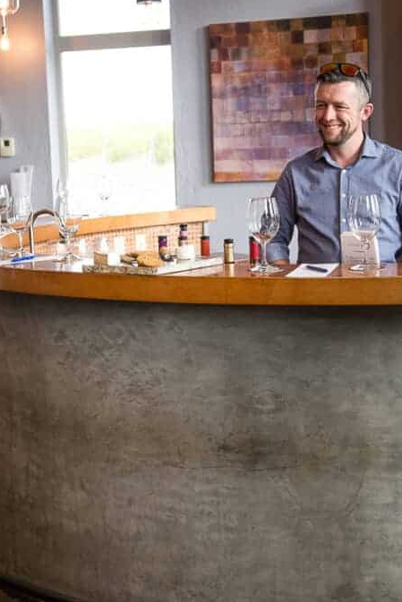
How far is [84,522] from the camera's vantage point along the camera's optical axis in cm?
292

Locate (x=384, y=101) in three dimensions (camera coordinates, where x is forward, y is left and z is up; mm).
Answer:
(6322, -1232, 1341)

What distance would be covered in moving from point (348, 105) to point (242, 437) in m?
1.33

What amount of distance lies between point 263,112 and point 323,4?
82 cm

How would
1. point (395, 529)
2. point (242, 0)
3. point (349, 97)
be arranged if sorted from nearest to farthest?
point (395, 529) < point (349, 97) < point (242, 0)

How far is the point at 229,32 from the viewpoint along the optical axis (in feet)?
21.4

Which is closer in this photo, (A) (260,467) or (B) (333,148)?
(A) (260,467)

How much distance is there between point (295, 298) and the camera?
236 cm

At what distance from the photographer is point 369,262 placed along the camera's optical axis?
2.60 metres

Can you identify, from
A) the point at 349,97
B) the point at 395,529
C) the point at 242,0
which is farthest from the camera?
the point at 242,0

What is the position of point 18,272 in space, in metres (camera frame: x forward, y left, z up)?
(2.83, 0.55, 0.09)

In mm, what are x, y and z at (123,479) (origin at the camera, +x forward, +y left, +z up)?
(2818, 233, -535)

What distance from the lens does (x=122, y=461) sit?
2.81 meters

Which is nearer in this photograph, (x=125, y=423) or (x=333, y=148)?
(x=125, y=423)

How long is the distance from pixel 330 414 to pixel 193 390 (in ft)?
1.29

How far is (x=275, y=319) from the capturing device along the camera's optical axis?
2571 millimetres

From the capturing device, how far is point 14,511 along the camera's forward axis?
3.18 metres

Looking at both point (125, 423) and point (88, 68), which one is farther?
point (88, 68)

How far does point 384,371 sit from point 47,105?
496 cm

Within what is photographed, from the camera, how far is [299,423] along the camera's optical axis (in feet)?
8.48

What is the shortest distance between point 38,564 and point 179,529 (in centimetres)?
63

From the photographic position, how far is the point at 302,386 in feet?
8.44

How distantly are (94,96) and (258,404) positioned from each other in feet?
16.3
